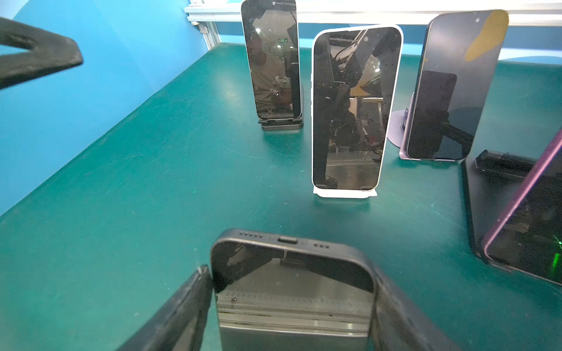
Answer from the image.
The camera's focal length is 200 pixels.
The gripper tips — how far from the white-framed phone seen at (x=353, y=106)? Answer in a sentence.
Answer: The Euclidean distance from the gripper fingertips to the white-framed phone seen at (x=353, y=106) is 15.0 centimeters.
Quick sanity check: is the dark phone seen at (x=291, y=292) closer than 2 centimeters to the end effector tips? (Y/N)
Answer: Y
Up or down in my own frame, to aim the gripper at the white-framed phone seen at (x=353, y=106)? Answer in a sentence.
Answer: In the tool frame, pointing straight at the white-framed phone seen at (x=353, y=106) requires the gripper to move up.
